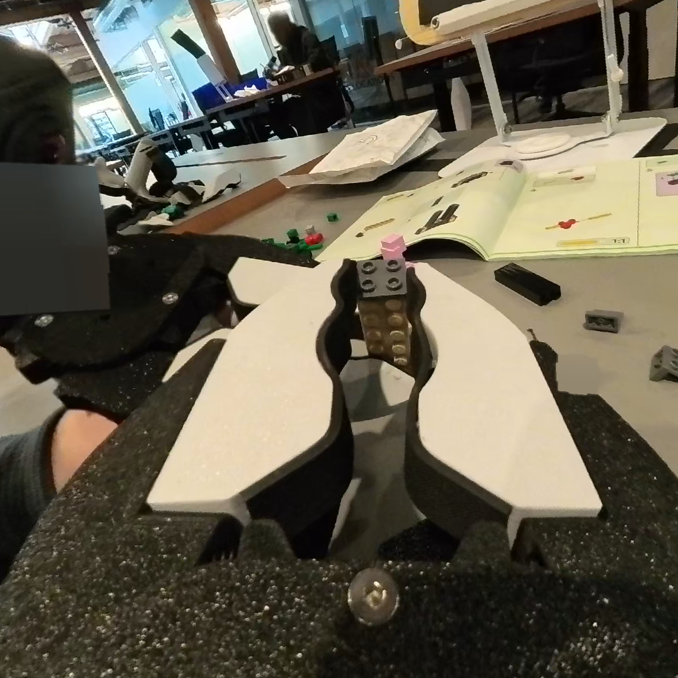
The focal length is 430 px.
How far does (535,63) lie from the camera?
58.84 inches

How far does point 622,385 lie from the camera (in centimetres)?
19.2

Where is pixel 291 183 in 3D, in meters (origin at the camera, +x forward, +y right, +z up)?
(0.623, -0.063, 0.232)

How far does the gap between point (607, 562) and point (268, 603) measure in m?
0.043

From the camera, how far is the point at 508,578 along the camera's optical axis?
52mm

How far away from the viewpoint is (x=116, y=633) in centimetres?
5.2

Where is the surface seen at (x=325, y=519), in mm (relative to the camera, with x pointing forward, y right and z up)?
(198, -3, -77)

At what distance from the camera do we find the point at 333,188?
0.657 metres

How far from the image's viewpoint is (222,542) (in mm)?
66

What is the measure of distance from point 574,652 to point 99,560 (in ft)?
0.190

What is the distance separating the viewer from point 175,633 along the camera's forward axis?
0.052m

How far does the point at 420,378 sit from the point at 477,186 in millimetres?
347

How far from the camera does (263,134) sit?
407.4cm

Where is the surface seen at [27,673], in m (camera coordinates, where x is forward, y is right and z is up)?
(0.054, -0.033, -0.035)

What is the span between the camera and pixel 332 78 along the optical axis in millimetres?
3284
